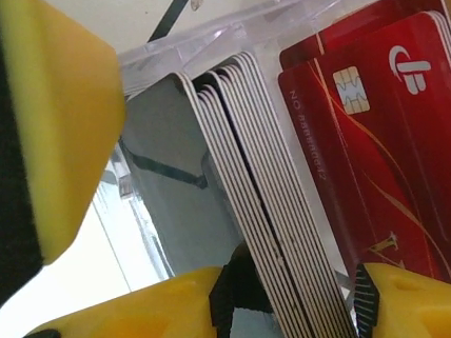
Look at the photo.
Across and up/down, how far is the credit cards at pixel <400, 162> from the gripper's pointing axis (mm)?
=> 23 millimeters to the right; 27 millimeters up
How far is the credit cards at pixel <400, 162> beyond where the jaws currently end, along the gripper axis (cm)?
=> 1.0 centimeters
